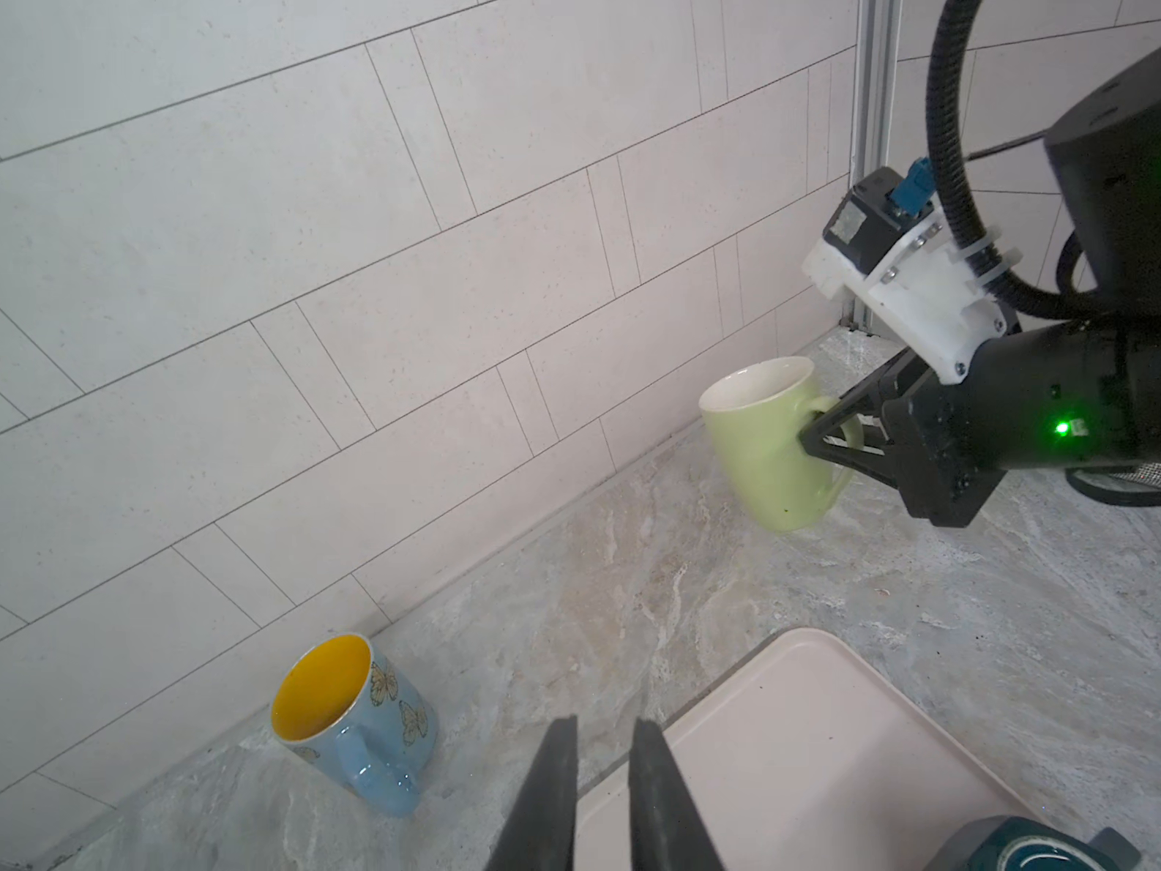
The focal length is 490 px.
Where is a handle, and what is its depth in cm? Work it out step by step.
Location: (384, 787)
Opposite edges: (336, 740), (412, 811)
Size in pixels = √((412 − 336)² + (811 − 740)²) = 104 px
Actual size ≈ 7.7 cm
Depth = focal length × actual size / size in pixels = 490 × 7.7 / 104 = 36.3 cm
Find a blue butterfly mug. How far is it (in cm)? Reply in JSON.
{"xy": [351, 716], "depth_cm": 35.9}
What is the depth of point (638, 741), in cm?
8.4
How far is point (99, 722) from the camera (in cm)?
46.8
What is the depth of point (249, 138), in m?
0.359
